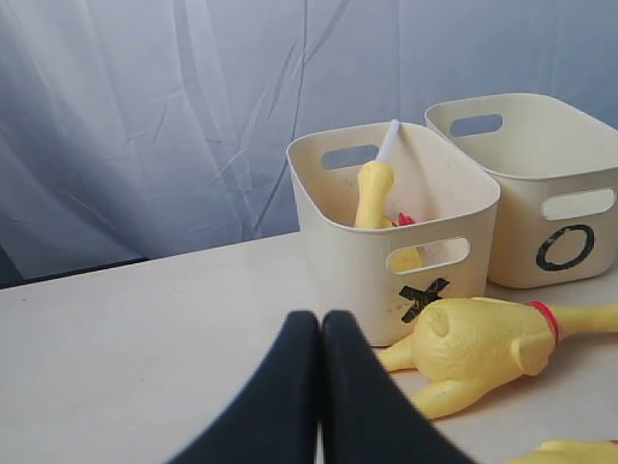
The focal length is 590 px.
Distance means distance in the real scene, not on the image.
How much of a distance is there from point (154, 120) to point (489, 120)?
1.563ft

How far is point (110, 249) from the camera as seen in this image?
1.03 metres

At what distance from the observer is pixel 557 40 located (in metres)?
0.89

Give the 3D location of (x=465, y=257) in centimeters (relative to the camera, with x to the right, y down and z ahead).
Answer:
(14.5, 2.4, 54.8)

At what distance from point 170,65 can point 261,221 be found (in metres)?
0.29

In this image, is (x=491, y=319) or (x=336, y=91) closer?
(x=491, y=319)

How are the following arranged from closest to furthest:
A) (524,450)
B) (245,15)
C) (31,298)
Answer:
(524,450) → (31,298) → (245,15)

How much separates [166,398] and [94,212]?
1.633ft

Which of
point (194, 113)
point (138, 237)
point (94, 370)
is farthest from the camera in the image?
point (138, 237)

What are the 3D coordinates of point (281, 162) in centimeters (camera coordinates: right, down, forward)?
(-4.1, -10.6, 89.9)

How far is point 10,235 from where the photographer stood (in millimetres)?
988

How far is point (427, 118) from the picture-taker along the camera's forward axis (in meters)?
0.73

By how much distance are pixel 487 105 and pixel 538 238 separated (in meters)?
0.25

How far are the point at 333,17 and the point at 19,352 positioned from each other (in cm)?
55.3

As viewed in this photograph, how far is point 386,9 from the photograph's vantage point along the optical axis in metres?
0.80

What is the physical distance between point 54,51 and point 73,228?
0.33m

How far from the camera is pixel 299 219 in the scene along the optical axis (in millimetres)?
667

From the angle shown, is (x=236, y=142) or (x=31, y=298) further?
(x=236, y=142)

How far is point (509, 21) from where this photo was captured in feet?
2.80

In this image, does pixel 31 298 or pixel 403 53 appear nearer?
pixel 31 298

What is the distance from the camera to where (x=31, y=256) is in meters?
1.03

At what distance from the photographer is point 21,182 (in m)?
0.93

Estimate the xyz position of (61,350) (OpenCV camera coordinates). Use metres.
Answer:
(-0.254, 0.121, 0.626)
